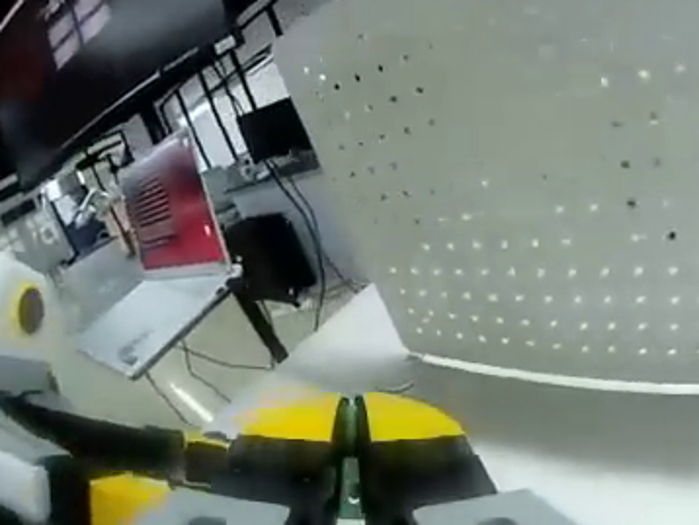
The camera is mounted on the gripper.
Of the surface at column 317, row 77 and the surface at column 676, row 110, the shallower in depth is the surface at column 676, row 110.
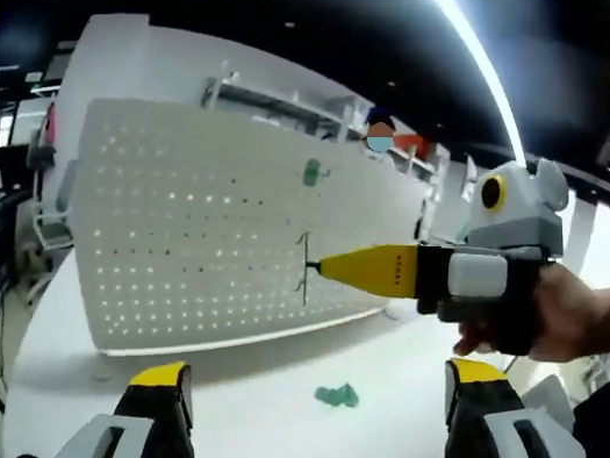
Of the surface at column 221, row 54 and the surface at column 463, row 212, the shallower in depth is the surface at column 221, row 54.
